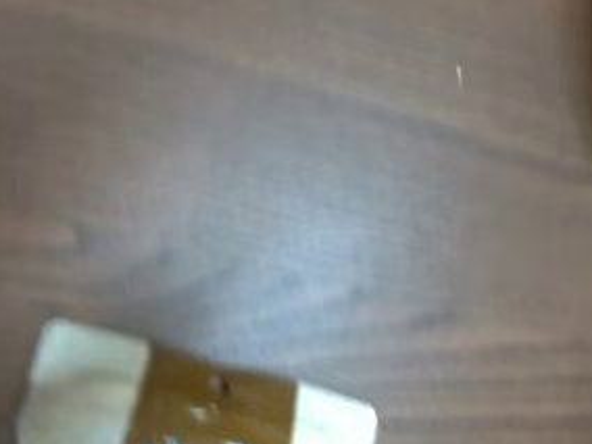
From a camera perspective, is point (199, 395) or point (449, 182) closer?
point (199, 395)

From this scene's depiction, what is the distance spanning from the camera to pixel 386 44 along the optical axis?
1.115 feet

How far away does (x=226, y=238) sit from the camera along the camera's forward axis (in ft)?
1.020

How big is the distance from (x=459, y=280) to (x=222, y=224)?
0.123m

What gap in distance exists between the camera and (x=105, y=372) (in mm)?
285

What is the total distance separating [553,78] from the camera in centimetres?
36.4

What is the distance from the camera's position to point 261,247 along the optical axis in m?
0.315

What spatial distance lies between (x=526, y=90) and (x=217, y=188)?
0.567ft

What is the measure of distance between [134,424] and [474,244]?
18.6cm

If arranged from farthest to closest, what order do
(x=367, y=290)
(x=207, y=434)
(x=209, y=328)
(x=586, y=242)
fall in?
(x=586, y=242) → (x=367, y=290) → (x=209, y=328) → (x=207, y=434)

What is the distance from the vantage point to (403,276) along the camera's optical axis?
332mm

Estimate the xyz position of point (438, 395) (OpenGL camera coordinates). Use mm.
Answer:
(72, -87, -332)

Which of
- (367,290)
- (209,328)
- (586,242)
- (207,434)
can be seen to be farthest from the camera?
(586,242)

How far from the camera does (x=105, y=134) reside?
0.988ft

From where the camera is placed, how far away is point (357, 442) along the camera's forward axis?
0.308m

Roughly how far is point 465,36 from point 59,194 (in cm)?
21.4

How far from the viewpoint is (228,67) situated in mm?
318

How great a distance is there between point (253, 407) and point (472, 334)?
121mm

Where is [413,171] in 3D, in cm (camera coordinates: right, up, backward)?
(5.9, 2.5, -33.8)

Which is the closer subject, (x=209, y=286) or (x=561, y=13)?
(x=209, y=286)

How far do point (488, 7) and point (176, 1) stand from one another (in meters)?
0.161

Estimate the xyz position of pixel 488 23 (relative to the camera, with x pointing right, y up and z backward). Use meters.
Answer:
(0.101, 0.103, -0.356)

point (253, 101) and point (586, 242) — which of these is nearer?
point (253, 101)
